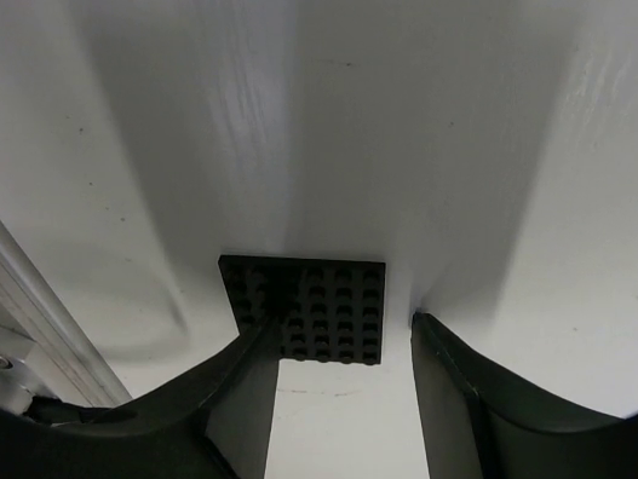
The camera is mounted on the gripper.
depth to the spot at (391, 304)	5.5 inches.
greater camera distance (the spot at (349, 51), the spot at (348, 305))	The spot at (348, 305).
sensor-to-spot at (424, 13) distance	3.3 inches.
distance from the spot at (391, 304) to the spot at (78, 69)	3.8 inches.
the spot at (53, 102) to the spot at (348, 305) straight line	3.4 inches.
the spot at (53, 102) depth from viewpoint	4.2 inches.
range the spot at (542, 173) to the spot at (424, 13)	1.7 inches.
